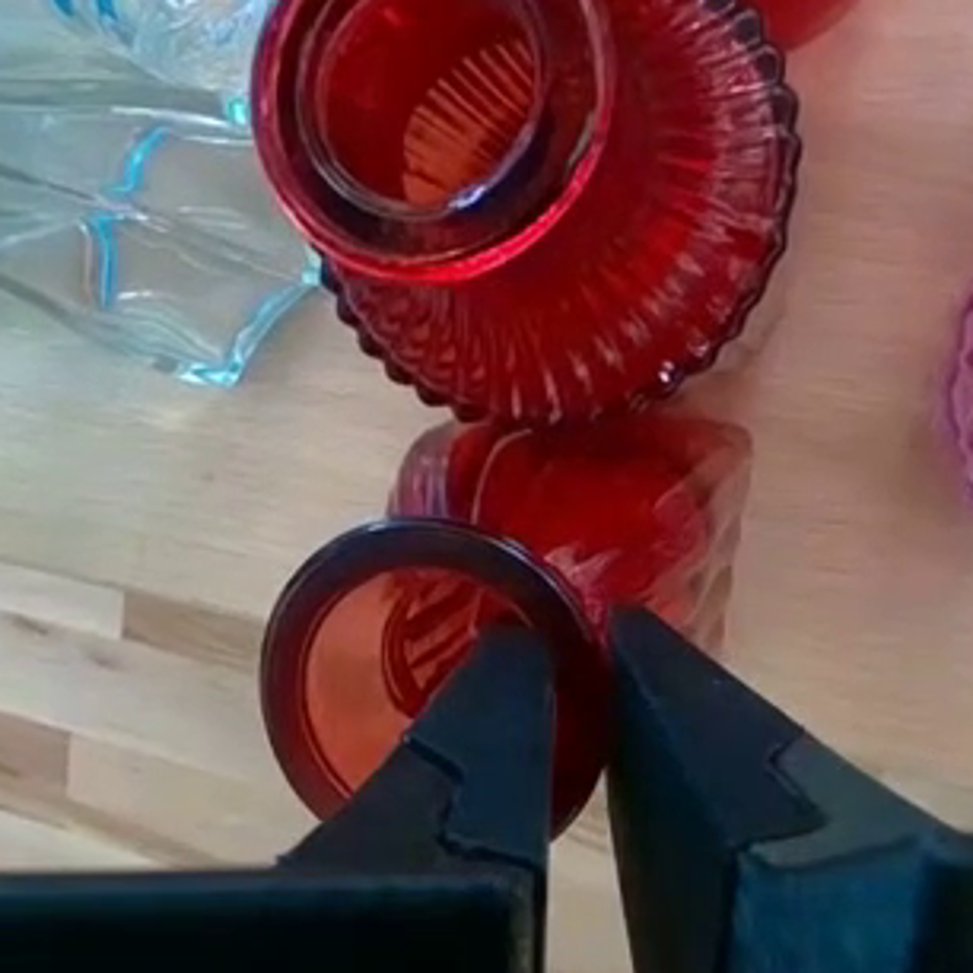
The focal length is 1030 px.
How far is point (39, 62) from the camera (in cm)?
23.3
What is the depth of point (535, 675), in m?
0.09
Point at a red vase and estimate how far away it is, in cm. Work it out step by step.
Position in the image: (459, 147)
Edges: (258, 149), (794, 184)
Span in the image = √((794 − 258)² + (184 − 149)²) = 537 px
True span ≈ 5.7 cm
Distance from the camera = focal length × true span ÷ span in the image = 1030 × 5.7 ÷ 537 = 10.9 cm
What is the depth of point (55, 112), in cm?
16.7
